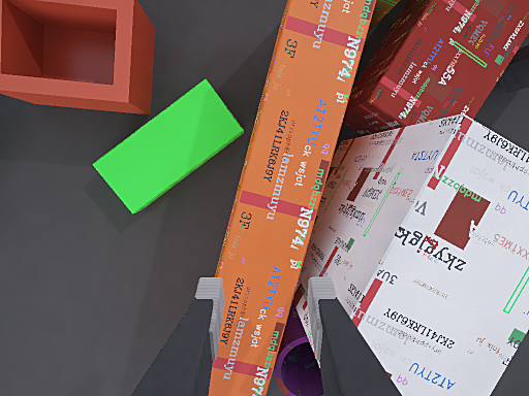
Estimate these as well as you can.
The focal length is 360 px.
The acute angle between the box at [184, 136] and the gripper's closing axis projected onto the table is 37 deg.
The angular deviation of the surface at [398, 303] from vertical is 90 deg.
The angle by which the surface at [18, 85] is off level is 0 deg.
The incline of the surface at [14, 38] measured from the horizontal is 90 deg.
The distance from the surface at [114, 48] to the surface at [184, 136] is 0.077 metres.
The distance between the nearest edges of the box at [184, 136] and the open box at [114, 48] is 0.008 metres.
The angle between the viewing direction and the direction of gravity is 7 deg.
